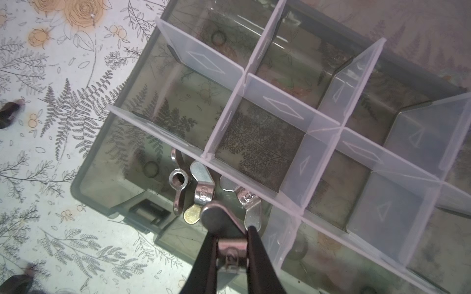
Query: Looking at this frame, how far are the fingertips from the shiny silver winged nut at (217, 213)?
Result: About 1.7 centimeters.
